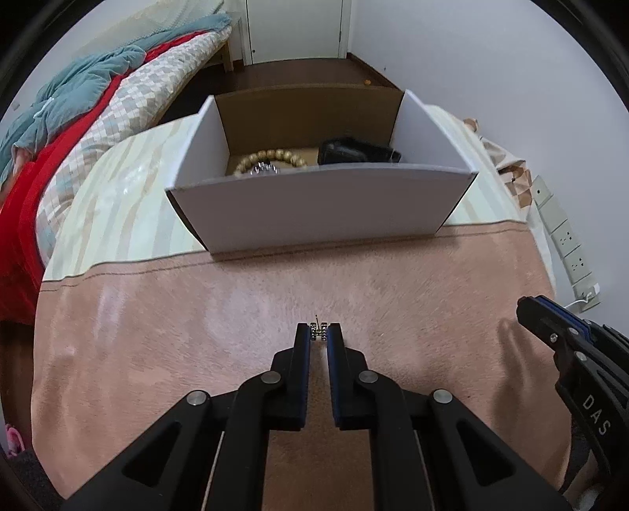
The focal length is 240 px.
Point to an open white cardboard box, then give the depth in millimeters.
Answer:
[314,208], 136 millimeters

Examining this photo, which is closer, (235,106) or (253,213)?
(253,213)

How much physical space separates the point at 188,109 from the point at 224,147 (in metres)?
1.475

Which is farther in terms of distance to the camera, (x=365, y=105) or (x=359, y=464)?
(x=365, y=105)

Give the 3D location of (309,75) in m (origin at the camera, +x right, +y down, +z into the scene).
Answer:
(-0.054, -1.387, 1.340)

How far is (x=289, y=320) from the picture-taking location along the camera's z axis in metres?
0.149

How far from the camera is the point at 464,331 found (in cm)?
14.6

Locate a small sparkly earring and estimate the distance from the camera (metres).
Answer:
[318,329], 0.145 metres

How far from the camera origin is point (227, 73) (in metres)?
1.429

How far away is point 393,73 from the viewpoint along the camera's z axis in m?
1.120

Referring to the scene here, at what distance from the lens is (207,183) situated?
106 mm

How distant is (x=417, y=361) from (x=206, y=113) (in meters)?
0.233

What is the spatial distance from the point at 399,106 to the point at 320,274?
17.8 cm

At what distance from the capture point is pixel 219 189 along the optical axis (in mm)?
111

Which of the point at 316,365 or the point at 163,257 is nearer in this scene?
the point at 316,365

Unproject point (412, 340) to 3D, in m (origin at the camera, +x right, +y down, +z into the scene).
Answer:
(0.063, 0.048, 0.144)

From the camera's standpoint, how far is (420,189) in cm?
12.9

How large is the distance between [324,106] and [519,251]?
0.770 ft

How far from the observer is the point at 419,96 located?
0.988 metres
